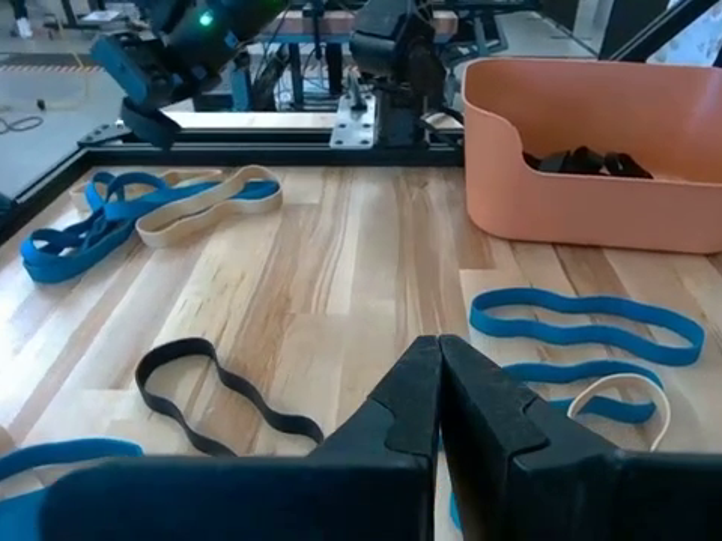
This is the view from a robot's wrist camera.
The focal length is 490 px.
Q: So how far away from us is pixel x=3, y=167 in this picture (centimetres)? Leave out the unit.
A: 284.5
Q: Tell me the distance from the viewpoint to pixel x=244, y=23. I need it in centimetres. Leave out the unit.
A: 39.7
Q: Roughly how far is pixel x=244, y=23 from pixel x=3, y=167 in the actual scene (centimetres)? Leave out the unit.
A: 311.4
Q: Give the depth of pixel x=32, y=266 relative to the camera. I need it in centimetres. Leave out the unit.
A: 40.3
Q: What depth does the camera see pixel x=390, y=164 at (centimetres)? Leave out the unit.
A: 57.2
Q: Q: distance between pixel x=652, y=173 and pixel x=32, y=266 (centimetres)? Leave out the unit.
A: 60.0
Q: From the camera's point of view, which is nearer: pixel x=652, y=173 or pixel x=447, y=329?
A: pixel x=447, y=329
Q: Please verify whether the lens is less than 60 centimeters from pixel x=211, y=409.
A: Yep
